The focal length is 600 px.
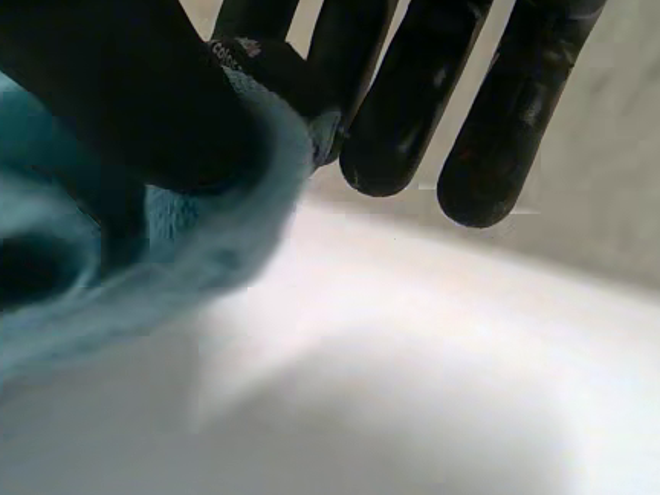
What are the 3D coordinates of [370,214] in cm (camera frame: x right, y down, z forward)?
(3.7, -3.1, 56.4)

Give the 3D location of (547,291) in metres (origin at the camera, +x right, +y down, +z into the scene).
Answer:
(0.160, 0.031, 0.459)

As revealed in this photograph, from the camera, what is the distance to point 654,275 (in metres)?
0.48

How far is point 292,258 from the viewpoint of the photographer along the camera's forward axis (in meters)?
0.45

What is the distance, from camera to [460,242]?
533 millimetres

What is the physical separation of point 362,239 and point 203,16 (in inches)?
12.13

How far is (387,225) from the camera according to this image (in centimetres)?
54.5

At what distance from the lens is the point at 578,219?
1.621ft

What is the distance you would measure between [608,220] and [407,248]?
158 mm

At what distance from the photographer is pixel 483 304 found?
42.5cm

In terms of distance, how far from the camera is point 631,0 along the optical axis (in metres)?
0.45

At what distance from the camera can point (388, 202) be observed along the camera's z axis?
560 mm

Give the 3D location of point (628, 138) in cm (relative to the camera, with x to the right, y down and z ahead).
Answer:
(22.8, -8.4, 46.9)

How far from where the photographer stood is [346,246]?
48.0 centimetres
